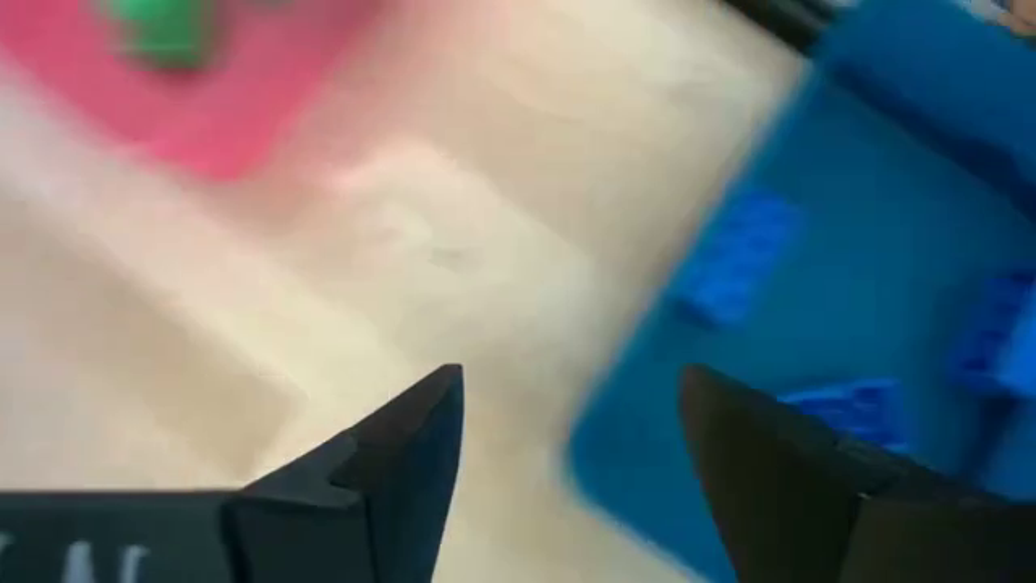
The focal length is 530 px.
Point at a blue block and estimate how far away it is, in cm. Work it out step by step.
Position in the image: (750, 235)
Endpoints: (700, 316), (773, 195)
Size in the image = √((773 - 700)² + (316 - 195)²) = 141 px
Physical size ≈ 6.3 cm
Depth = focal length × physical size / size in the image = 530 × 6.3 / 141 = 23.7 cm
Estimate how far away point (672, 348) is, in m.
0.246
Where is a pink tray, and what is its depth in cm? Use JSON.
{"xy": [203, 119], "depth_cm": 25.4}
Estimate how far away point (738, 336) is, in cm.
24.7
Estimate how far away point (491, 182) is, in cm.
25.5
